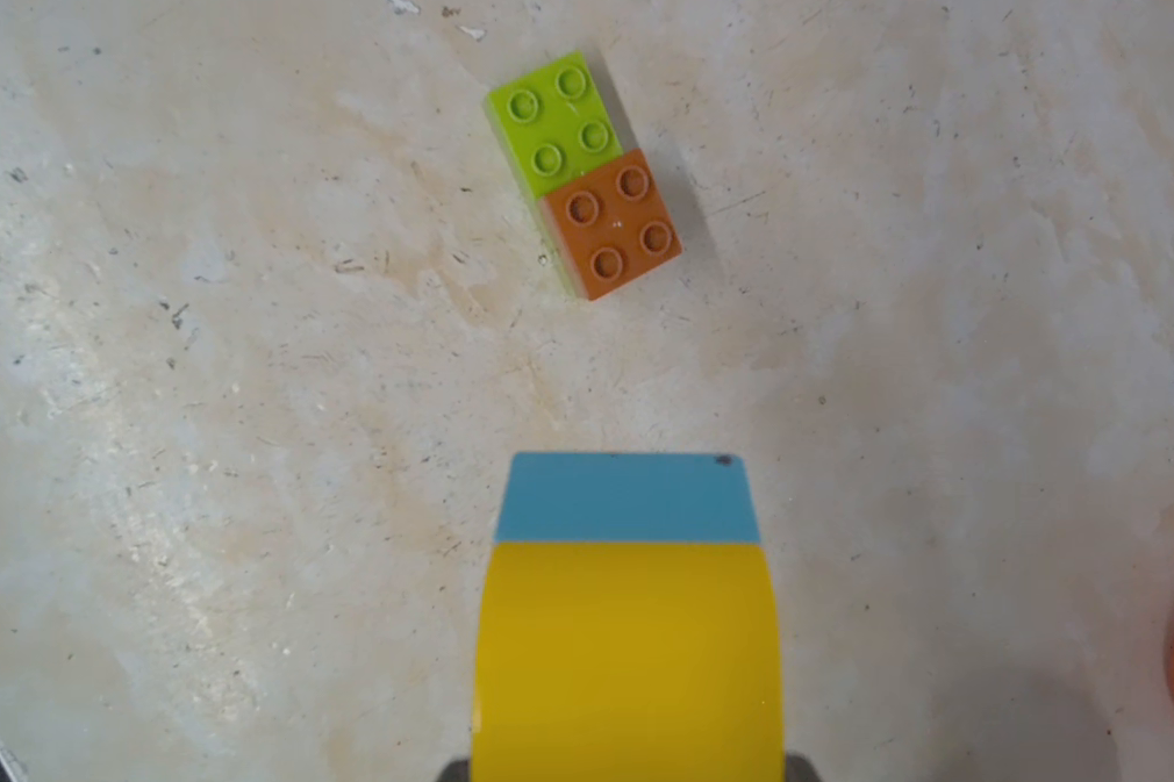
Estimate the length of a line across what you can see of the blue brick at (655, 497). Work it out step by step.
True size: about 3.0 cm
Opposite edges: (504, 497), (751, 498)
Apparent size = sqrt((751 - 504)^2 + (498 - 497)^2) = 247 px
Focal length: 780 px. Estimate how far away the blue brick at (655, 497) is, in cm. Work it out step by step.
Distance from the camera = focal length * true size / apparent size = 780 * 3.0 / 247 = 9.5 cm
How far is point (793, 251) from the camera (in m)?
0.28
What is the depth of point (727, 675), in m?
0.08
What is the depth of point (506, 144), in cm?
24.0
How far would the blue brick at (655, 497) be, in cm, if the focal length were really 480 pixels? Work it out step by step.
Distance from the camera = focal length * true size / apparent size = 480 * 3.0 / 247 = 5.8 cm
